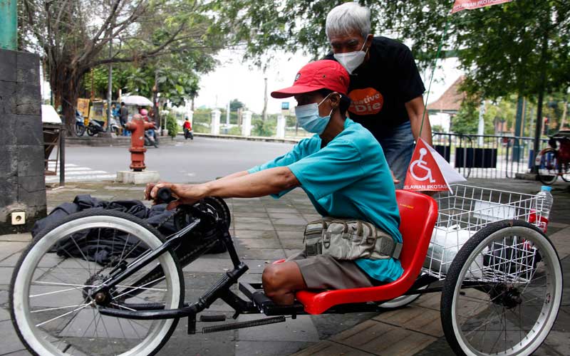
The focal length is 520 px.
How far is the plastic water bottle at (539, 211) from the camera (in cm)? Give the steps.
Endpoints: (547, 185), (538, 227)
Physical size: about 22.6 cm
Apparent size = sqrt((547 - 538)^2 + (227 - 185)^2) = 43 px
Distance = focal length * physical size / apparent size = 520 * 22.6 / 43 = 273.3 cm
